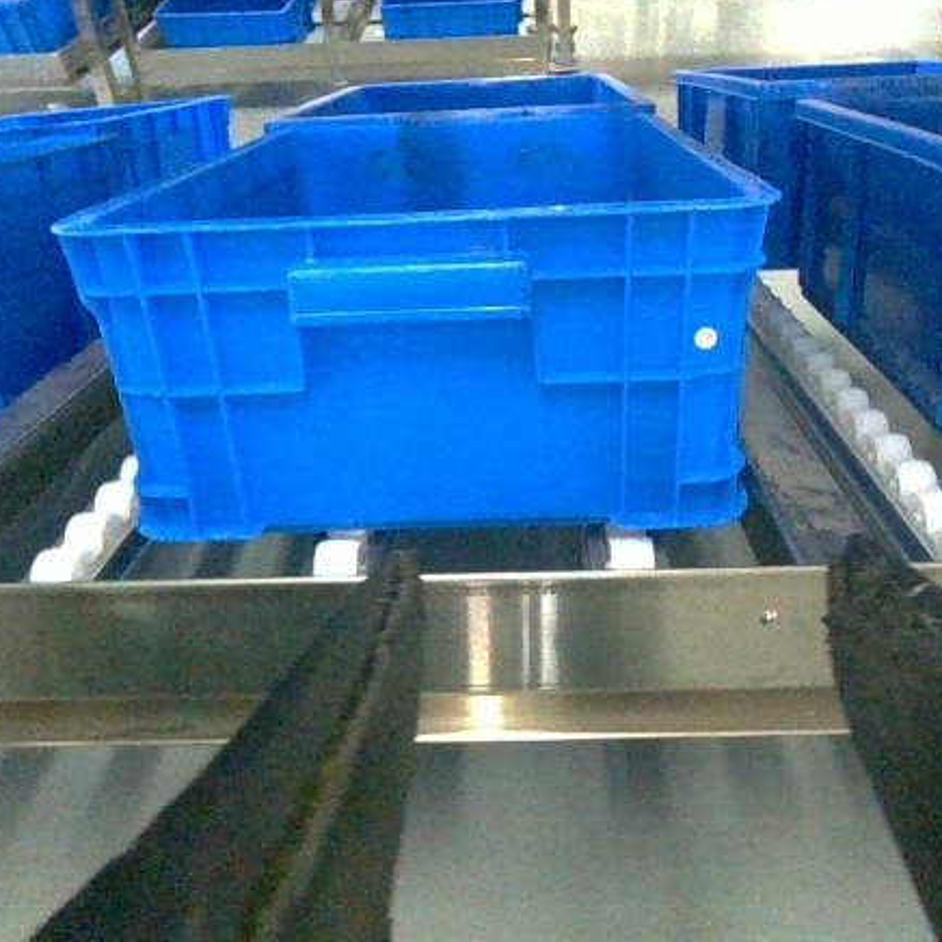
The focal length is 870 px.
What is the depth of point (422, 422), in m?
0.41
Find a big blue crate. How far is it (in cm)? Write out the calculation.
Location: (469, 316)
Edge pixels: (103, 332), (744, 315)
Apparent span = sqrt((744 - 103)^2 + (332 - 315)^2) = 641 px
Actual span ≈ 29.3 cm
Depth = focal length * actual span / apparent span = 870 * 29.3 / 641 = 39.8 cm
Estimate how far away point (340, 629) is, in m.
0.09
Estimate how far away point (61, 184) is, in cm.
70.8
